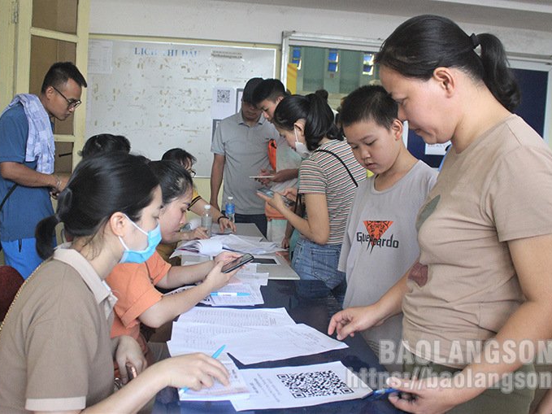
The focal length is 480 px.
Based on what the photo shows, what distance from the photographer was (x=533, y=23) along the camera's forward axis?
4.52 m

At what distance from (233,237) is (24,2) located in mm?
1928

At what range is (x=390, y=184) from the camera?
58.0 inches

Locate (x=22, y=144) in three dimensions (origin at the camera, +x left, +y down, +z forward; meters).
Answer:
(1.15, -0.28, 2.19)

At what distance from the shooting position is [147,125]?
4.26 m

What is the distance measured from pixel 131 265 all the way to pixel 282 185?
5.37 ft

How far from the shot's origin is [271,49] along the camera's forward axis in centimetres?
432

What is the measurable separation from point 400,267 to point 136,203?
0.76 metres

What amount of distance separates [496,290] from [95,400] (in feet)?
2.64

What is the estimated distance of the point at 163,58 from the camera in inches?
165

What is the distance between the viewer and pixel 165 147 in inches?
170

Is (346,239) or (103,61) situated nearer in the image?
(346,239)

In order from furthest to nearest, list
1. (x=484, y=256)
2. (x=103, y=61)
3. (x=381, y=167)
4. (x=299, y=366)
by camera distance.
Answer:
1. (x=103, y=61)
2. (x=381, y=167)
3. (x=299, y=366)
4. (x=484, y=256)

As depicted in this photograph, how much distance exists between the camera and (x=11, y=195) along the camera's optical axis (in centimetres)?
222

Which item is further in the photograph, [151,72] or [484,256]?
[151,72]

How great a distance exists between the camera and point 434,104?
35.4 inches

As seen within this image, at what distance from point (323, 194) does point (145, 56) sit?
289 cm

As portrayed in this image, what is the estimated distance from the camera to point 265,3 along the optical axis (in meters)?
4.19

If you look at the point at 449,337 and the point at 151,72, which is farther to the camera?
the point at 151,72

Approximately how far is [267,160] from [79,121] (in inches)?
52.9

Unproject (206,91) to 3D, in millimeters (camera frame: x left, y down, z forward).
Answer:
(613, -1024, 4288)

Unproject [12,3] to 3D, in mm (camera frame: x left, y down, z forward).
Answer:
(1594, -1230, 2918)

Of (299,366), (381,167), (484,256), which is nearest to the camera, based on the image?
(484,256)
